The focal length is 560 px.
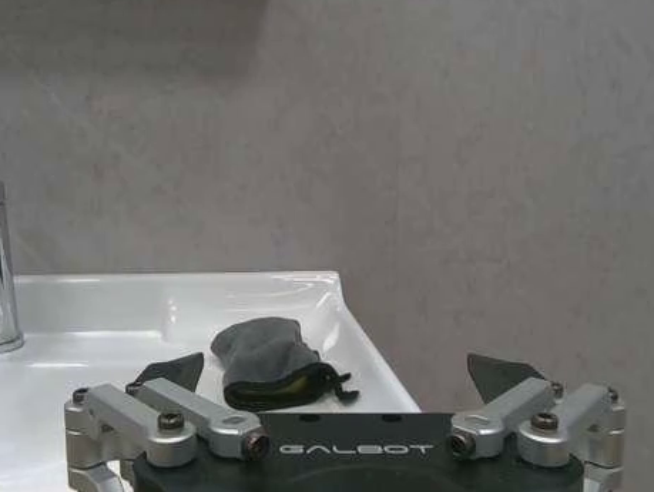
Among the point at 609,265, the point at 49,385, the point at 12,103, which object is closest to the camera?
the point at 49,385

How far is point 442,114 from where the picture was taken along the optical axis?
0.74 metres

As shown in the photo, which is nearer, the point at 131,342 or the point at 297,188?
the point at 131,342

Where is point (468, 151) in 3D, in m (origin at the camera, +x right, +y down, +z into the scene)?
(0.190, -0.127, 0.755)

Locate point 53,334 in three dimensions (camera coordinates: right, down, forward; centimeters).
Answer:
(-33.2, 10.7, 66.4)

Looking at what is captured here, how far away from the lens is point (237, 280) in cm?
71.1

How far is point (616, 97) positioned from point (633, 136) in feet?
0.20

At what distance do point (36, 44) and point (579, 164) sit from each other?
0.72m

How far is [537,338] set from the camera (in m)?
0.82

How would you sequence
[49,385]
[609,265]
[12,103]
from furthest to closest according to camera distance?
[609,265] → [12,103] → [49,385]

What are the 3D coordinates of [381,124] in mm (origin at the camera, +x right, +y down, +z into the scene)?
(70, -159, 730)

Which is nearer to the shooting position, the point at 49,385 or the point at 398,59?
the point at 49,385

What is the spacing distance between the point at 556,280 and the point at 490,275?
0.10 metres

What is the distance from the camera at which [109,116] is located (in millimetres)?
669

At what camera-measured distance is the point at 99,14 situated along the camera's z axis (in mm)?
648

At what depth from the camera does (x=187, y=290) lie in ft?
2.28

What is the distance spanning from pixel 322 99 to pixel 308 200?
13.1cm

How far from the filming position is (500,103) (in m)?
0.75

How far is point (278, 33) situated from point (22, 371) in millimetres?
490

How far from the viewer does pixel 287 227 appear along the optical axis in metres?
0.73

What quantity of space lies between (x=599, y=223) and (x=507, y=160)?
6.64 inches

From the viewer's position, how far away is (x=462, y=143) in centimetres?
75.2

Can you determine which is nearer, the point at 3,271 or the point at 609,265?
the point at 3,271
